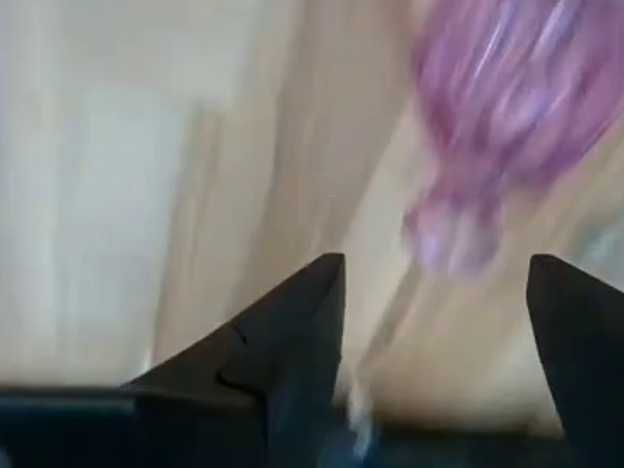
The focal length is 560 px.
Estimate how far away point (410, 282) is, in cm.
25.3
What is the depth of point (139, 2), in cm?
15.9
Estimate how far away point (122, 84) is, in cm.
17.3
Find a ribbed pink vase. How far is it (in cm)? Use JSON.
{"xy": [525, 42], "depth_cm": 13.1}
